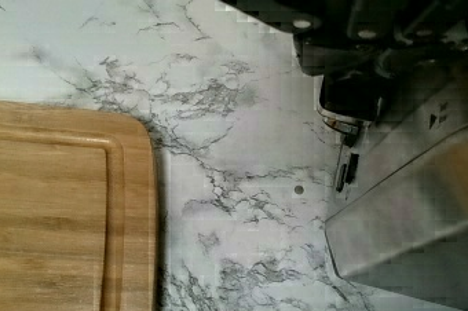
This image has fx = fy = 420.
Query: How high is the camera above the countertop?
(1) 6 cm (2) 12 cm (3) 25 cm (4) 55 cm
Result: 3
